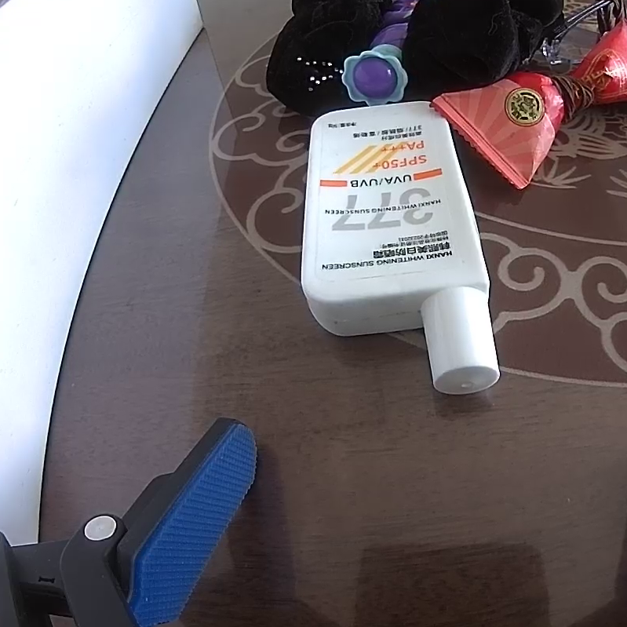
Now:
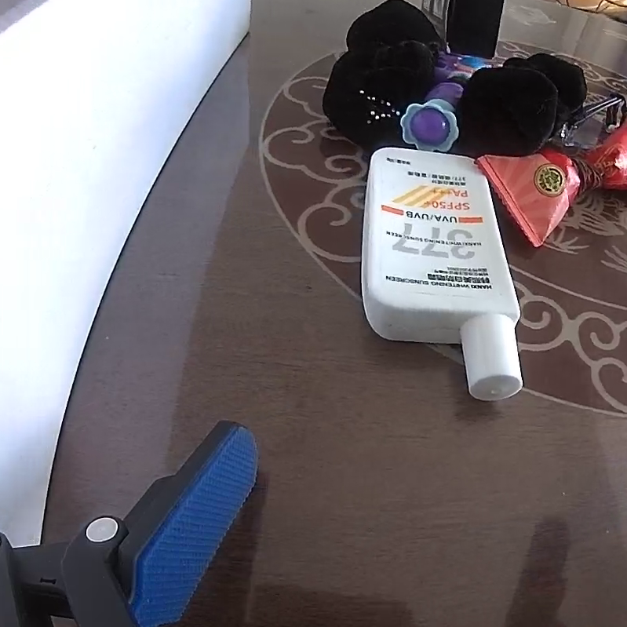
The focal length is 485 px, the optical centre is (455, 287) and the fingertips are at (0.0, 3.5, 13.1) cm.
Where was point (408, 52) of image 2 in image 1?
[342, 3]
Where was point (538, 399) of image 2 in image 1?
[534, 381]
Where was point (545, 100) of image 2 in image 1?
[495, 15]
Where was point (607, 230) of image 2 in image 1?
[612, 152]
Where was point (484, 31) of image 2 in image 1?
out of view
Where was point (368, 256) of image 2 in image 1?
[306, 243]
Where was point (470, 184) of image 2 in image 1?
[427, 131]
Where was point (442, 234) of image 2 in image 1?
[394, 199]
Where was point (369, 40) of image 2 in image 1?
[310, 1]
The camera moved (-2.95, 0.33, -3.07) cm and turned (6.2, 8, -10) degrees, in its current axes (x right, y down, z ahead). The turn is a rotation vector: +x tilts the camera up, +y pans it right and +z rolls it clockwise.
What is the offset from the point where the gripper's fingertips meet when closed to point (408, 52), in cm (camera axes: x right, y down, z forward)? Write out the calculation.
In image 1: (342, 3)
Lens distortion: large, but it has little effect on this depth
With the camera's turn undone = (342, 3) rotated by (-6.2, -8, 10) degrees = (323, 41)
Parallax in x = 323 − 408 = -85 px
Pixels from centre = 323 − 455 = -132 px
Depth = (focal length × move right − pixels from centre × move ahead) / parallax = (485 × (-2.95) − (-132) × (-3.07)) / (-85) = (-1430.75 − 405.24) / (-85) = -1835.99 / (-85) = 21.6 cm
Right of the camera ≈ -2.3 cm
Down from the camera ≈ -11.5 cm
From the fingertips = (right, down, depth) − fingertips = (-2.3, -11.5, 21.6) − (0.0, 3.5, 13.1) = (-2.3, -15.0, 8.5) cm
Between the fingers? no
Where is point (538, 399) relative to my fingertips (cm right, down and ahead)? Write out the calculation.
In image 1: (534, 381)
Lens distortion: small
With the camera's turn undone = (534, 381) rotated by (-6.2, -8, 10) degrees = (445, 442)
Parallax in x = 445 − 538 = -93 px
Pixels from centre = 445 − 455 = -10 px
Depth = (focal length × move right − pixels from centre × move ahead) / parallax = (485 × (-2.95) − (-10) × (-3.07)) / (-93) = (-1430.75 − 30.7) / (-93) = -1461.45 / (-93) = 15.7 cm
Right of the camera = (x − centre x) × depth / focal length = (538 − 455) × 15.7 / 485 = 2.7 cm
Down from the camera = (y − centre y) × depth / focal length = (399 − 287) × 15.7 / 485 = 3.6 cm
From the fingertips = (right, down, depth) − fingertips = (2.7, 3.6, 15.7) − (0.0, 3.5, 13.1) = (2.7, 0.1, 2.6) cm
Between the fingers? no
